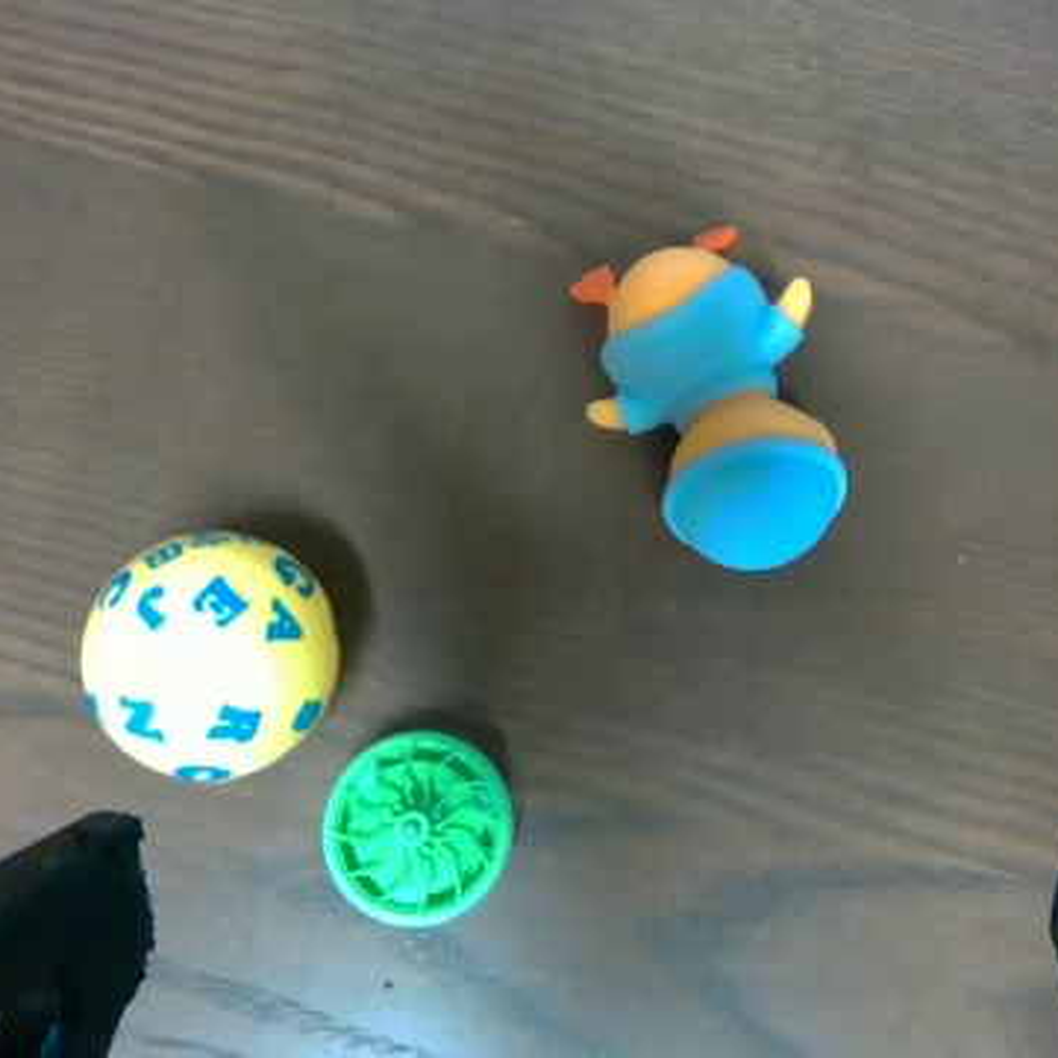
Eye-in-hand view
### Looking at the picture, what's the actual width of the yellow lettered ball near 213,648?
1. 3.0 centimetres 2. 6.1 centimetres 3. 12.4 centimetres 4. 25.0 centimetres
2.

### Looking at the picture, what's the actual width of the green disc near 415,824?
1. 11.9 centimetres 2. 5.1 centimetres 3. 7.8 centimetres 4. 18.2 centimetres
2.

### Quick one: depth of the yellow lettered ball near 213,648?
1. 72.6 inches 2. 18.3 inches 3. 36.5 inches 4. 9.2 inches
4.

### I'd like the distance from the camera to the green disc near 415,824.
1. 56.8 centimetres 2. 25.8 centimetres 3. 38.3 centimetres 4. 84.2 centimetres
2.

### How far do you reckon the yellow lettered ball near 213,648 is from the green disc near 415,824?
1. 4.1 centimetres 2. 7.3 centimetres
2.

